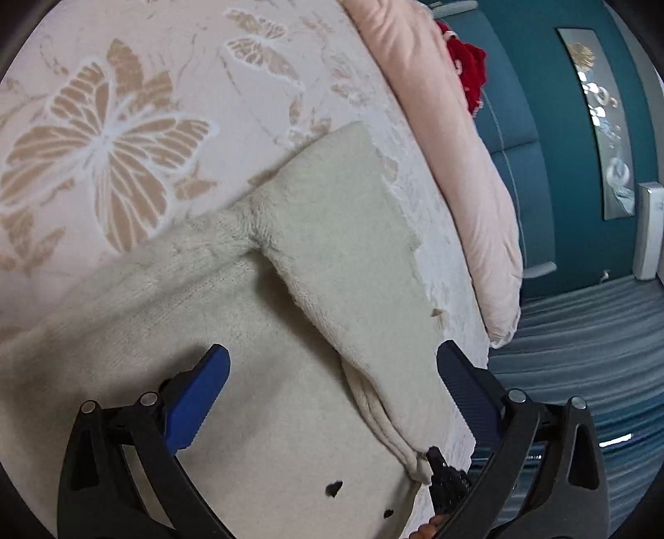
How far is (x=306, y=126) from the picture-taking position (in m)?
0.223

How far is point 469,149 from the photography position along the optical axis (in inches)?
23.82

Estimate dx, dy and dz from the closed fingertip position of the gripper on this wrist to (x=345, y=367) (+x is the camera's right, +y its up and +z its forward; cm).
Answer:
(1.2, -4.3, 6.0)

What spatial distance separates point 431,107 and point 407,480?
0.794 m

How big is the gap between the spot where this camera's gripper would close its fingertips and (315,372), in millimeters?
56

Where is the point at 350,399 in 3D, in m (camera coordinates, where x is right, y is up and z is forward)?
(0.016, -0.109, 0.195)

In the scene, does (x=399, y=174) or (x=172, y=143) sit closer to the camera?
(x=172, y=143)

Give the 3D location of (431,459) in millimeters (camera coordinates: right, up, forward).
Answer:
(147, -278, 276)

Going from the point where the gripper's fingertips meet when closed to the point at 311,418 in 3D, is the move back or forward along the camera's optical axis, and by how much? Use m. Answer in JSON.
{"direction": "forward", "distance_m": 0.028}

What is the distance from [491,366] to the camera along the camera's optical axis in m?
1.542

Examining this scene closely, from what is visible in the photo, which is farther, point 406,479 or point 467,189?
point 467,189

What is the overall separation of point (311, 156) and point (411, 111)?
0.533 m

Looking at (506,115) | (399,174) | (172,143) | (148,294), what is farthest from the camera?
(506,115)

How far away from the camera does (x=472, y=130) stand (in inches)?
24.52

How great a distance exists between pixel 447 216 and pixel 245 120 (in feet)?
2.230

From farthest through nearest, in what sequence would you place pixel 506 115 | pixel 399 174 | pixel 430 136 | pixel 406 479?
1. pixel 506 115
2. pixel 430 136
3. pixel 399 174
4. pixel 406 479

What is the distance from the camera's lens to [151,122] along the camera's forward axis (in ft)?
0.343

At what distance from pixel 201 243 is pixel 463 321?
2.541 ft

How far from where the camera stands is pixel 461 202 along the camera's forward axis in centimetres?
69.7

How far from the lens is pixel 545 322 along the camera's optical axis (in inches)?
59.96

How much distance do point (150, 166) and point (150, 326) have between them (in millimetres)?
86

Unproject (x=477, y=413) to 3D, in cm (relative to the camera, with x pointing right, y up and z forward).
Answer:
(5.2, -5.1, 6.9)

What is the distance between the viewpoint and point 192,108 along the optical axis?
0.127 metres

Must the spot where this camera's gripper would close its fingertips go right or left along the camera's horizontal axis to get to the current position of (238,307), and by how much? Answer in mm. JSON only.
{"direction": "left", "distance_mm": 52}

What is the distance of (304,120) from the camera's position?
0.728 feet

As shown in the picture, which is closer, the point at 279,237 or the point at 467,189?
the point at 279,237
